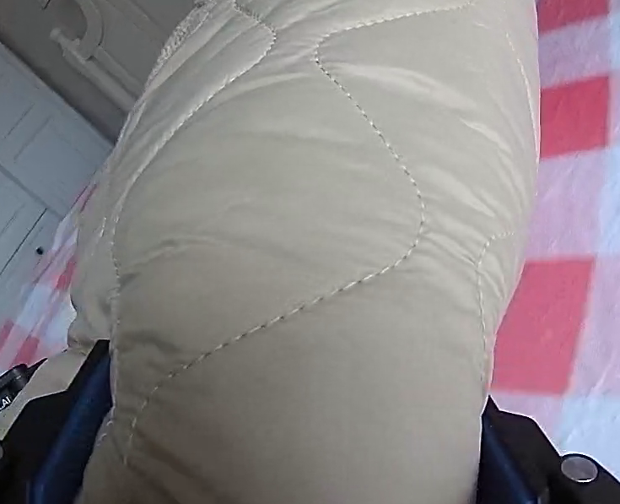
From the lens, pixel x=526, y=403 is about 6 inches away.
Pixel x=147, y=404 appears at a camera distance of 3 inches.
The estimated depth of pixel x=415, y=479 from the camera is 3 inches.
